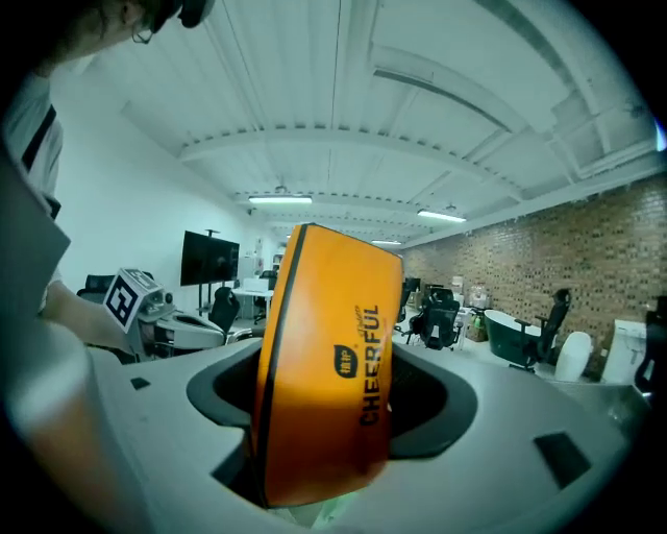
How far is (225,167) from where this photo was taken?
2.06 meters

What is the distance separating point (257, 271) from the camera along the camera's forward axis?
3.46m

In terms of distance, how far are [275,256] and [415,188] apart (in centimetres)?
424.5

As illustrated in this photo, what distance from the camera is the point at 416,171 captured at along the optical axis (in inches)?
80.40

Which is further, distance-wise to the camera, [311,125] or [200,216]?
[200,216]

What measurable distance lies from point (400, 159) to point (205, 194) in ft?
10.61

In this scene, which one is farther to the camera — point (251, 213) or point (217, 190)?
point (251, 213)

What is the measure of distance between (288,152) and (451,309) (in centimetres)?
300.2

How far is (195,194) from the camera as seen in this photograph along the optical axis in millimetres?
1988

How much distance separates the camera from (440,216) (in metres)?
2.59

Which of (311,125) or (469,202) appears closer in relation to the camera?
(311,125)

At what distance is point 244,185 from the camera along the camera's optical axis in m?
2.66

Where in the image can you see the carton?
[328,365]

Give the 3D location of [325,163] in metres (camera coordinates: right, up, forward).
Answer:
(-0.069, 1.514, 2.100)

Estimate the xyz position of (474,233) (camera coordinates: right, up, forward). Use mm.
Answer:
(3275, 721, 2785)

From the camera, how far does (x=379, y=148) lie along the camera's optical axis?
1.50 meters

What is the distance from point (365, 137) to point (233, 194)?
2.92 m

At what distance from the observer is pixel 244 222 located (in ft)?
11.75
